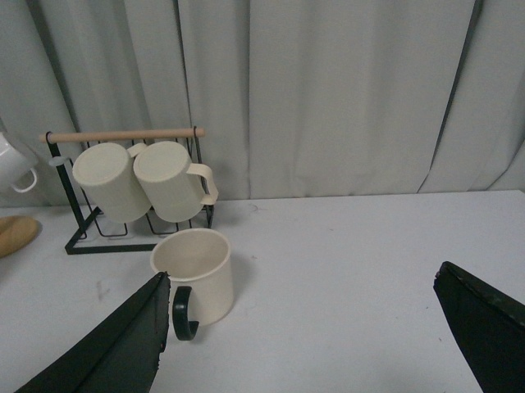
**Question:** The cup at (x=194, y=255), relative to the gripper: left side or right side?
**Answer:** Left.

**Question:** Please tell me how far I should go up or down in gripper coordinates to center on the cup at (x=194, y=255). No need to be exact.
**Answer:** Down 22 cm.

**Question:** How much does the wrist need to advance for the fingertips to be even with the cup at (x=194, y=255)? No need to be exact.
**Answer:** Roughly 27 cm.

